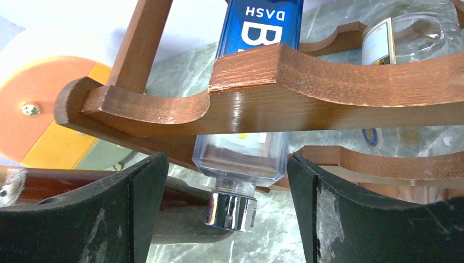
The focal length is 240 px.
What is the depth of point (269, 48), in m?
0.074
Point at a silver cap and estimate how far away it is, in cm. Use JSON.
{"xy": [231, 213], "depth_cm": 15.1}
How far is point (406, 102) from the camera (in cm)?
6.7
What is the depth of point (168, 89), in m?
0.548
